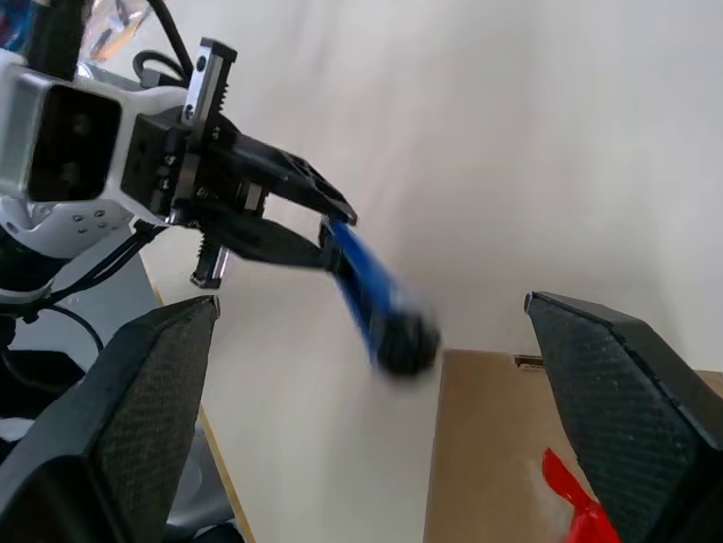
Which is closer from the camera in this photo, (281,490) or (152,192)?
(152,192)

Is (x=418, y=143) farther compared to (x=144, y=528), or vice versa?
(x=418, y=143)

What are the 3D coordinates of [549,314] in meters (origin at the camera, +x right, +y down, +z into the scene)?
(0.039, 0.009, 0.094)

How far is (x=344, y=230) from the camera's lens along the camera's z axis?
0.559ft

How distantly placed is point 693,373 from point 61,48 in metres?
0.19

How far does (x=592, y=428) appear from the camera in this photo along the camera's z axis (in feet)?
0.25

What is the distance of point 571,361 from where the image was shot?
8.4cm

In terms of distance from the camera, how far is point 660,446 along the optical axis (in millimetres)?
62

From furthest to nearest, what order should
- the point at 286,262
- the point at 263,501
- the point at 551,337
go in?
the point at 263,501 → the point at 286,262 → the point at 551,337

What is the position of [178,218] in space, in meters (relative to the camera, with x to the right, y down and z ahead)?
(-0.078, -0.022, 0.191)

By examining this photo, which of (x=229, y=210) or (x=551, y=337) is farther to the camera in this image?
(x=229, y=210)

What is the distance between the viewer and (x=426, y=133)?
28.8 cm

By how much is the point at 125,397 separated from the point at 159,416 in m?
0.01

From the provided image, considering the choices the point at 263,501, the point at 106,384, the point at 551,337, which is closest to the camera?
the point at 106,384

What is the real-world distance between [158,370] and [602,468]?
0.240 feet

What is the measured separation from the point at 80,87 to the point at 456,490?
0.18 m

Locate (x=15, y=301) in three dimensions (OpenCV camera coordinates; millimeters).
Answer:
(-230, 20, 293)

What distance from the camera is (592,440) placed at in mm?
77

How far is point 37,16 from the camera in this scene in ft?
0.46

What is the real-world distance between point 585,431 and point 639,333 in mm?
20

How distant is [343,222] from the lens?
173 millimetres

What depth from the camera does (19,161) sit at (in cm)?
13.8
